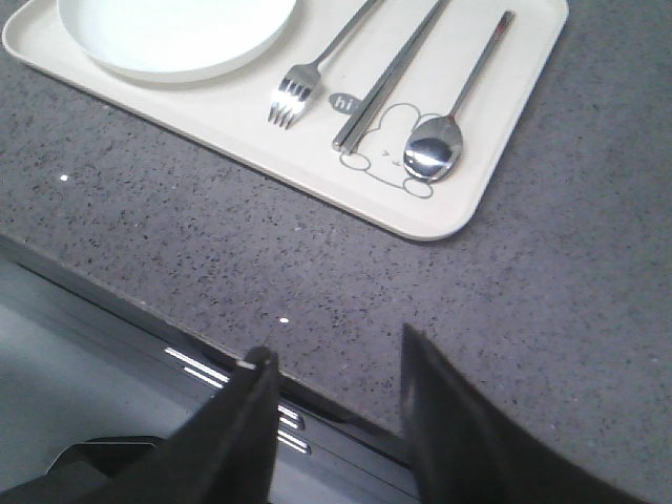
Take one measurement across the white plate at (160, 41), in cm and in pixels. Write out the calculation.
Actual span ≈ 14.6 cm
Edges: (76, 41), (273, 41)
Span in the image = 273 − 76 = 197 px
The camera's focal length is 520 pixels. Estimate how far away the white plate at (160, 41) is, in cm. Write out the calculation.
Distance = focal length × actual span / span in the image = 520 × 14.6 / 197 = 38.5 cm
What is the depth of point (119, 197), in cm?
33.6
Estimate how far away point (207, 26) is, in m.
0.40
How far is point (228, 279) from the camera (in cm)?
31.1
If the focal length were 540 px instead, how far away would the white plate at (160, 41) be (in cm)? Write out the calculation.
Distance = focal length × actual span / span in the image = 540 × 14.6 / 197 = 40.0 cm
